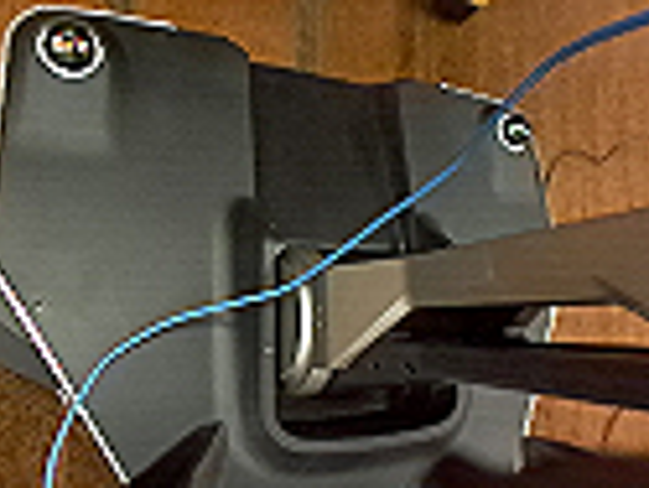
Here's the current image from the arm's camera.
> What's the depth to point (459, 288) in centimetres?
25.5
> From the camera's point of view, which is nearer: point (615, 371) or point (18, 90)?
point (615, 371)
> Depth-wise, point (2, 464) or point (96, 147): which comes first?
point (96, 147)
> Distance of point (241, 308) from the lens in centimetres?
39.3
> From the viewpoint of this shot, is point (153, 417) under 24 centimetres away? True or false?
False.
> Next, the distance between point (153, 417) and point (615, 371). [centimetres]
31.3
